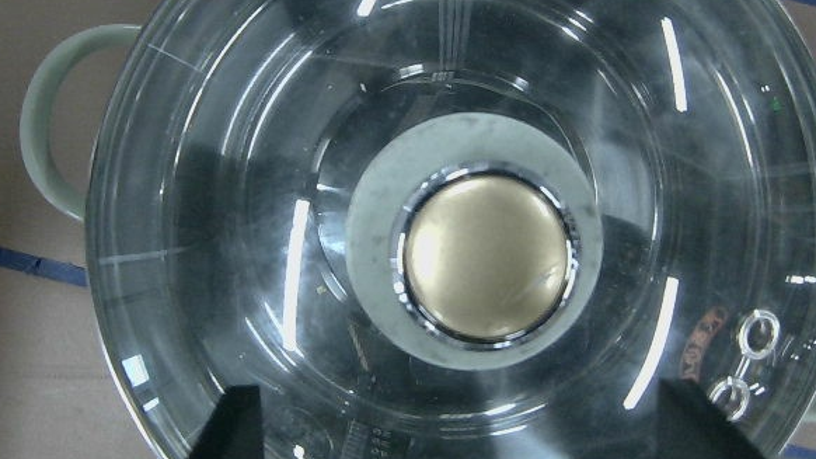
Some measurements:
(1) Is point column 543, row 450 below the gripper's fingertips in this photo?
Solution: yes
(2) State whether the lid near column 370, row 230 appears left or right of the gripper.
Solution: left
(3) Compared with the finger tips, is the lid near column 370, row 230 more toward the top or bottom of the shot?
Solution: top
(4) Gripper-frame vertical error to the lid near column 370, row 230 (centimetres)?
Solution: up by 3.9 cm
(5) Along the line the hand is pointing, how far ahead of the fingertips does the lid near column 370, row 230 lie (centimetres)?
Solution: 1.3 cm
